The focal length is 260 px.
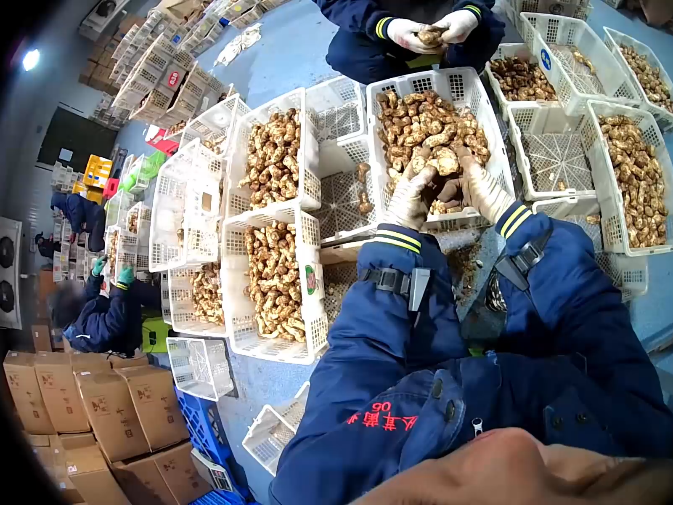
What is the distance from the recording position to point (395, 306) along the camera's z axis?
37.6 cm

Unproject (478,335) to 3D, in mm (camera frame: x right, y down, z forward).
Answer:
(498, 302, 781)

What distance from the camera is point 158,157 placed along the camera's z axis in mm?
1871

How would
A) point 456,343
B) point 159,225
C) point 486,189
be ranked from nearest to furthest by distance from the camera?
1. point 486,189
2. point 456,343
3. point 159,225

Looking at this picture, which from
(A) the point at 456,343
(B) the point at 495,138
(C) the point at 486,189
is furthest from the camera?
(B) the point at 495,138

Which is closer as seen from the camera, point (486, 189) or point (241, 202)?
point (486, 189)

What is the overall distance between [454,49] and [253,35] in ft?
6.904

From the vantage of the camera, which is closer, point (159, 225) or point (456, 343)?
point (456, 343)

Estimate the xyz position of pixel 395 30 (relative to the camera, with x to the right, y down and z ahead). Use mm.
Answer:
(119, -529, 431)

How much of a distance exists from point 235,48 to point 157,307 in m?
2.367

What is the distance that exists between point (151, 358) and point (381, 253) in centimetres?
249.9

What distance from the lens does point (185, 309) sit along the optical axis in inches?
44.70

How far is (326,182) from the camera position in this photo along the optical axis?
3.627 ft

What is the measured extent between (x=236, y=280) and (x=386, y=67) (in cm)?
91.2

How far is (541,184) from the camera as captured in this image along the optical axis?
702 millimetres

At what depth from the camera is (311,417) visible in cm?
26.5

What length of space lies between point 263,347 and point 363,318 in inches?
24.44

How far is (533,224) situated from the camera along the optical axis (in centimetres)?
29.3

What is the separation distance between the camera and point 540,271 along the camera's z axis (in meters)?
0.289

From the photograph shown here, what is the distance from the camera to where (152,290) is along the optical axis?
5.254ft

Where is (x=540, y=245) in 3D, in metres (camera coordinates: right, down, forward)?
(0.307, -0.009, 0.300)

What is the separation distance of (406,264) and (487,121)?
0.514m

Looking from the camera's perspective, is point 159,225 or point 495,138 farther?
point 159,225
